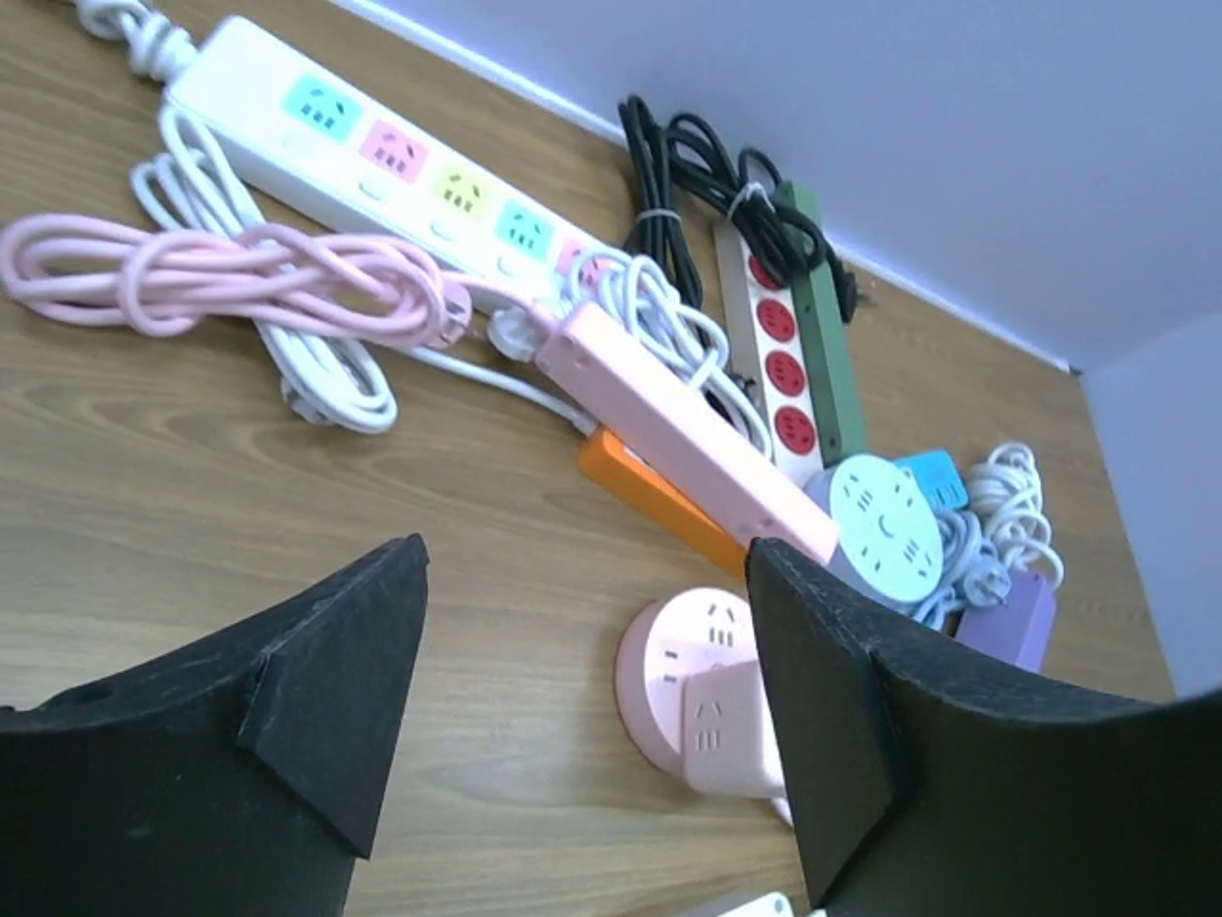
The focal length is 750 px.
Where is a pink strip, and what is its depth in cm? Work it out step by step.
Pixel: (678, 430)
Edge pixels: (560, 329), (828, 564)
Apparent size = √((828 - 560)² + (564 - 329)²) = 356 px
Actual size ≈ 19.5 cm
Distance = focal length × actual size / apparent size = 750 × 19.5 / 356 = 41.1 cm
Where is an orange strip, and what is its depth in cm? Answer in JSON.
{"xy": [659, 501], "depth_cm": 43.5}
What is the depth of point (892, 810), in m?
0.074
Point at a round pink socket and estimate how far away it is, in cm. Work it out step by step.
Pixel: (697, 660)
Edge pixels: (632, 738), (724, 590)
Apparent size = √((724 - 632)² + (738 - 590)²) = 174 px
Actual size ≈ 9.5 cm
Distance = focal length × actual size / apparent size = 750 × 9.5 / 174 = 40.9 cm
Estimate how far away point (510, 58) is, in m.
0.527
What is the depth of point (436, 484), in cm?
38.7
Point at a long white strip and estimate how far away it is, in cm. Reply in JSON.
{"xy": [384, 155], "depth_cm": 40.7}
